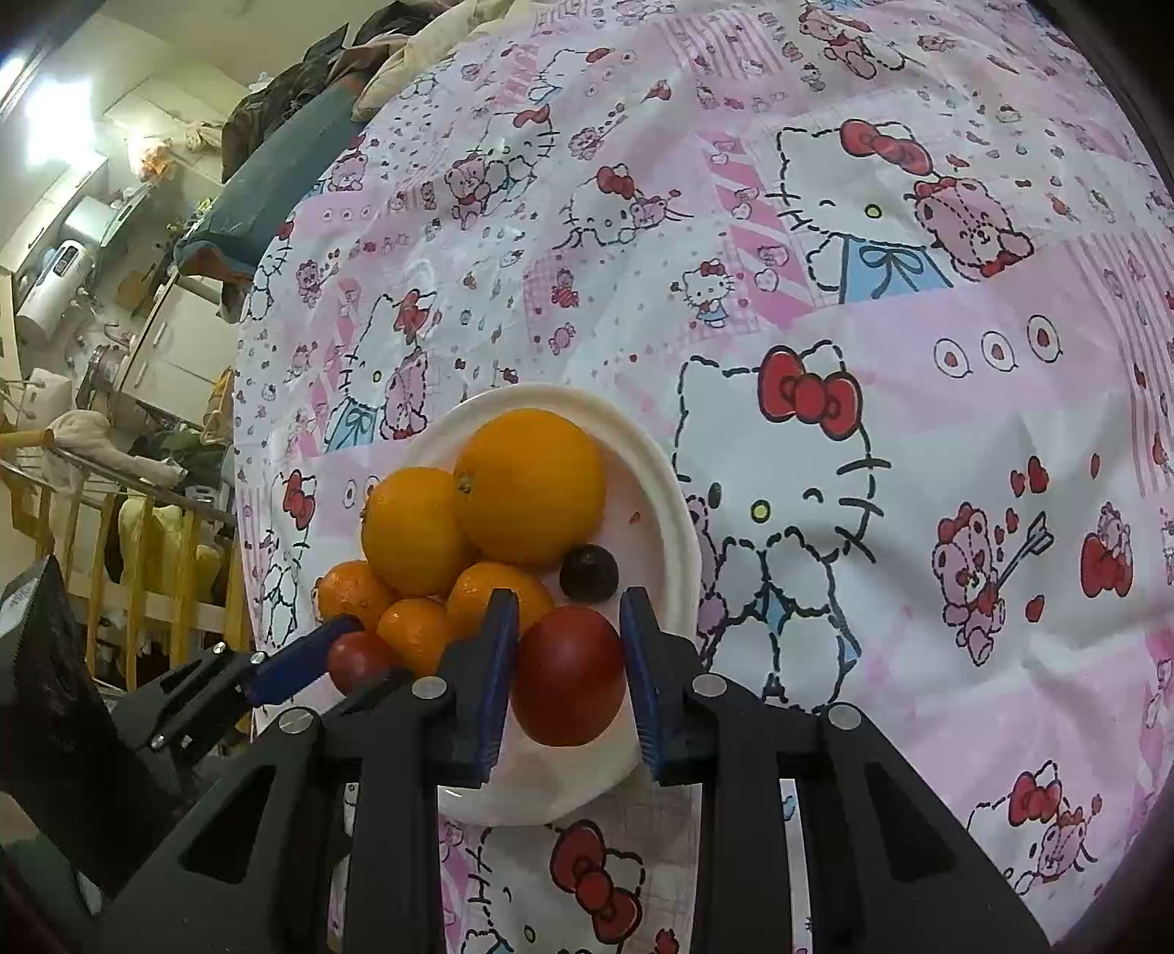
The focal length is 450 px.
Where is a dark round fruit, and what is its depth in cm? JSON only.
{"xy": [588, 577], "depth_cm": 16.5}
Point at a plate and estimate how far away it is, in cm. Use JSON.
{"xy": [540, 783], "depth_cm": 14.4}
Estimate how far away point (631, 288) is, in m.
0.205
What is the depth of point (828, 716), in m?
0.067
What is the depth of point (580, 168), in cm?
24.2
